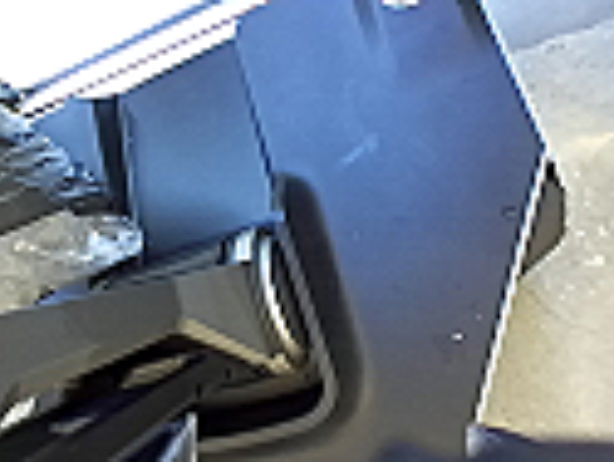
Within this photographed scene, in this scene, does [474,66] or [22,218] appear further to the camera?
[474,66]

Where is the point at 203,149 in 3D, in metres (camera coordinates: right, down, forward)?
(-0.122, -0.096, 0.515)

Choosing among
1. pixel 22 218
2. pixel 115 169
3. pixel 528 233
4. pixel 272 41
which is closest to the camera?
pixel 22 218

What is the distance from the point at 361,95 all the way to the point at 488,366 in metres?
0.26

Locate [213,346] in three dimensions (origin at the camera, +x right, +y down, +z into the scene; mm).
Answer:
(-62, 76, 288)

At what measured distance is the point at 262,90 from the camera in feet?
1.48

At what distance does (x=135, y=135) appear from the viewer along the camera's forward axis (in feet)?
1.81

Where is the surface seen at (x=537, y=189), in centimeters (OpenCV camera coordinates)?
(18.6, -3.4, 37.5)

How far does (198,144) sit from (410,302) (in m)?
0.30

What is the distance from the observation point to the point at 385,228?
403mm

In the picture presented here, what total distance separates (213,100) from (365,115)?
0.20 meters

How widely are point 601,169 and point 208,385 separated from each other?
0.60 meters

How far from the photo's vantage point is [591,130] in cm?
63.4

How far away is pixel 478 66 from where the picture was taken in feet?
1.30

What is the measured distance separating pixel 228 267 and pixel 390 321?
159mm

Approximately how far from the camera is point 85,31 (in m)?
0.78

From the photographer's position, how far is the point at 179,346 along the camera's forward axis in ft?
0.87

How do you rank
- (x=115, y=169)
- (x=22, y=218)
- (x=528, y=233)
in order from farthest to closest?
(x=115, y=169) → (x=528, y=233) → (x=22, y=218)

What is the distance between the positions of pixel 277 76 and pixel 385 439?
35.4 centimetres

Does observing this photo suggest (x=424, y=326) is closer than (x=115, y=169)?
Yes

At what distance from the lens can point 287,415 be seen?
0.38 metres

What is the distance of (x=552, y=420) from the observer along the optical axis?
62.5 cm

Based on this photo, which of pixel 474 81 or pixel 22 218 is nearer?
pixel 22 218
